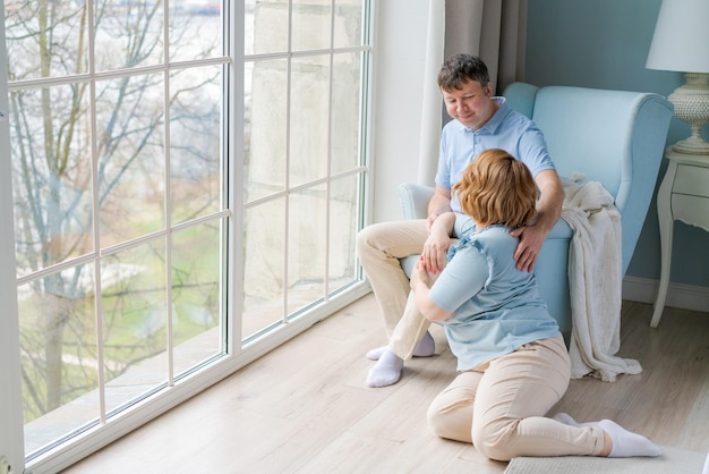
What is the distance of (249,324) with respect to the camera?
354cm

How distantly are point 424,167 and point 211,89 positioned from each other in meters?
0.97

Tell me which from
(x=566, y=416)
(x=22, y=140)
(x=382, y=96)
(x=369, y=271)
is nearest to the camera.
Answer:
(x=22, y=140)

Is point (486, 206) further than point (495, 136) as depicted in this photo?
No

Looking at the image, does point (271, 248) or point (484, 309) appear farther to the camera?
point (271, 248)

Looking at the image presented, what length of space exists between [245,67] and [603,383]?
5.09ft

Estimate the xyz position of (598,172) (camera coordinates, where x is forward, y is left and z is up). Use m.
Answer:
(3.63, -0.86, 0.23)

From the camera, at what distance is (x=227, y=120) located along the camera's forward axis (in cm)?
321

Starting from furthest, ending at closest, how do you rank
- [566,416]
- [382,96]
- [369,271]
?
[382,96] > [369,271] > [566,416]

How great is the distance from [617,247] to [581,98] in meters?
0.66

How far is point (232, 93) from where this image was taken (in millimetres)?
3191

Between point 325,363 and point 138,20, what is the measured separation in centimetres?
131

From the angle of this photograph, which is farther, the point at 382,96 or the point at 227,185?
the point at 382,96

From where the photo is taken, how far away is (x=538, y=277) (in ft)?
10.7

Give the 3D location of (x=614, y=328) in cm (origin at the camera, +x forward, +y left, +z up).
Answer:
(348, -88, -31)

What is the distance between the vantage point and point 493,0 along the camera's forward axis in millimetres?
3893

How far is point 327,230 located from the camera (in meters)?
3.88

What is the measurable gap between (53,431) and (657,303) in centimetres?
234

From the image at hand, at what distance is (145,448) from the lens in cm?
279

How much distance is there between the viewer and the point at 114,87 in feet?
8.95

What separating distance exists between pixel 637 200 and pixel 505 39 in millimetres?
890

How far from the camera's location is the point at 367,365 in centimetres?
344

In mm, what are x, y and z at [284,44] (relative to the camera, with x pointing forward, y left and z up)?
(3482, 237, 652)
